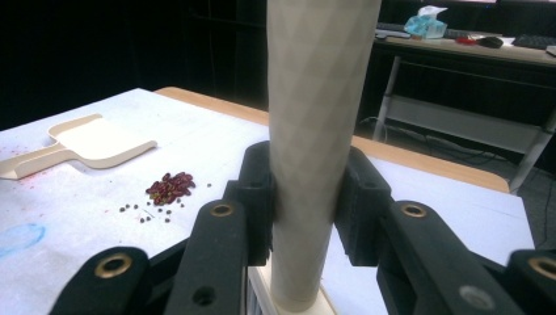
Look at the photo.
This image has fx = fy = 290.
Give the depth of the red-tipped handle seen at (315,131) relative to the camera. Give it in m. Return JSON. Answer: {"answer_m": 0.071}
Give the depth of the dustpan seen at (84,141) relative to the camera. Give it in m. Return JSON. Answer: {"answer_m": 0.485}
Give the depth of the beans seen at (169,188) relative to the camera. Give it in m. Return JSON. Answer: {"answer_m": 0.384}
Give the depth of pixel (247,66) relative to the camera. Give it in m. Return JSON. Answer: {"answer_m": 1.691}
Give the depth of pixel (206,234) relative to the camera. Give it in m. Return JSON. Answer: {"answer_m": 0.062}
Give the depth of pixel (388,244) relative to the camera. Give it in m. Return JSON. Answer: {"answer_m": 0.072}
